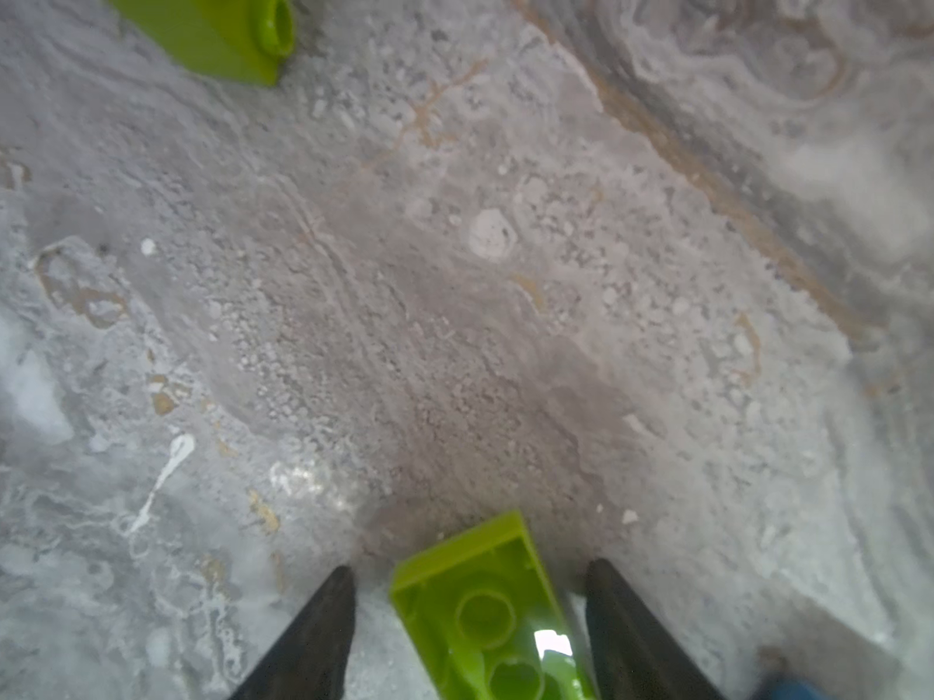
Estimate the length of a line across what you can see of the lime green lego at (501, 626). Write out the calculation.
Physical size ≈ 3.2 cm
Edges: (422, 660), (556, 603)
Size in the image = √((556 − 422)² + (660 − 603)²) = 146 px
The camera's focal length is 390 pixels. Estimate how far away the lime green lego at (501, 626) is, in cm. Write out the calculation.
Distance = focal length × physical size ÷ size in the image = 390 × 3.2 ÷ 146 = 8.5 cm
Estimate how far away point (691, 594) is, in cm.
9.6
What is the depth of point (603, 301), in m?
0.088
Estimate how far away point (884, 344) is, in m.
0.089
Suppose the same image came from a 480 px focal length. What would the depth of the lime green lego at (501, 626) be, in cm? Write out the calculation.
Distance = focal length × physical size ÷ size in the image = 480 × 3.2 ÷ 146 = 10.5 cm
